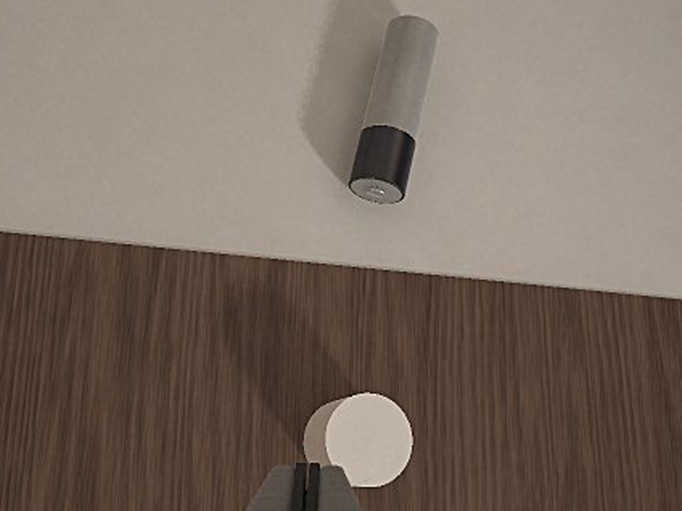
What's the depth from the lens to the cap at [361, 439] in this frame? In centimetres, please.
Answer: About 22.8 centimetres.
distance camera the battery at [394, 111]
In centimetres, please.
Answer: Approximately 27.1 centimetres.
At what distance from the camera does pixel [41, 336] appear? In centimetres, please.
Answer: Its depth is about 23.4 centimetres.
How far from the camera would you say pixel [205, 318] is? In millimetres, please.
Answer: Roughly 251 millimetres.
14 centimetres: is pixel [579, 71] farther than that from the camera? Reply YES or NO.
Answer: YES
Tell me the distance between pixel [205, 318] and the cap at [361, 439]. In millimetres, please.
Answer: Around 67 millimetres.
